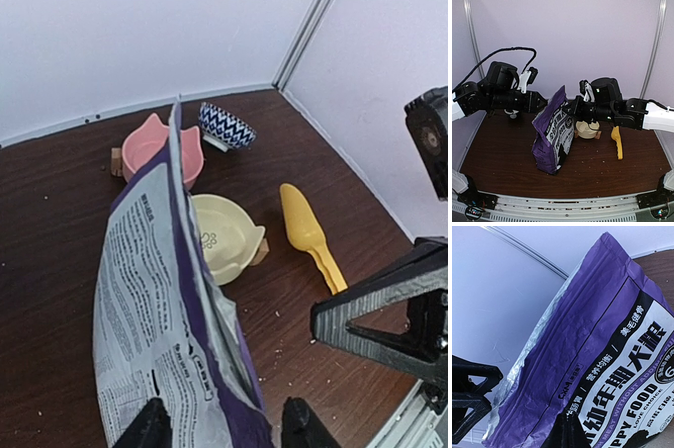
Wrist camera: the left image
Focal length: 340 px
Prompt: whats the distance gripper tips -> the cream bowl at (230, 238)
Report lengths in cm. Answer in a sentence.
Response: The straight-line distance between the gripper tips and the cream bowl at (230, 238) is 40.2 centimetres.

Prompt: Distance from the jaw tips to the yellow scoop at (308, 227) along the approach axis? Report lengths in cm. Answer in a sentence.
Response: In the gripper's forward direction, the gap from the tips to the yellow scoop at (308, 227) measures 41.2 centimetres.

Prompt: gripper has to go right for the yellow scoop at (308, 227)? Write 1 for yes and 0 for no.
Response: 1

